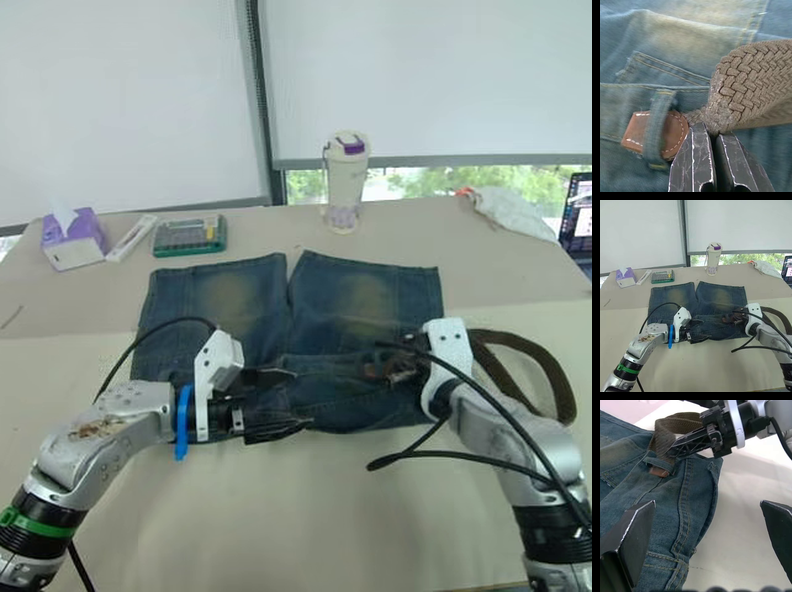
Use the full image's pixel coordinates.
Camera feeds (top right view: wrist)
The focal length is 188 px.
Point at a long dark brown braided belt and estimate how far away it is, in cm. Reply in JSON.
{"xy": [767, 83], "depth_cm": 9.8}
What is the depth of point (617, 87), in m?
0.149
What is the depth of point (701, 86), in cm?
14.4
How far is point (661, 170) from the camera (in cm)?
11.5
